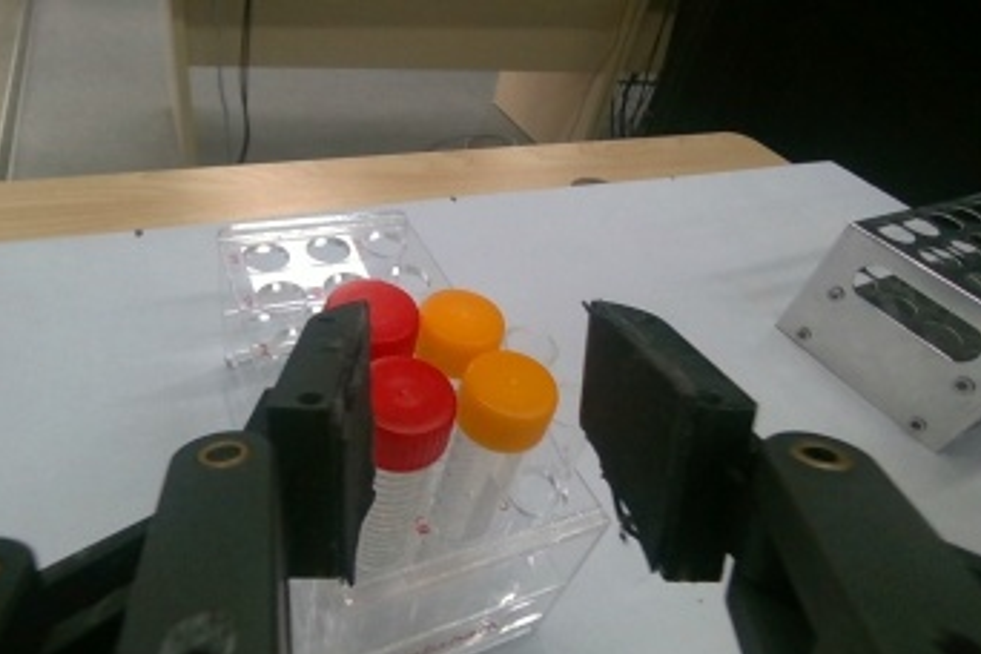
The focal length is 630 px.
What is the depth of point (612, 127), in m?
1.859
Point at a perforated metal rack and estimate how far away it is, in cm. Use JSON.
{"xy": [904, 314], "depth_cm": 31.3}
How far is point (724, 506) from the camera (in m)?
0.081
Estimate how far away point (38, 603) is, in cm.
5.9
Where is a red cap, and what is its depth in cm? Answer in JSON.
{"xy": [408, 385], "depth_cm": 11.6}
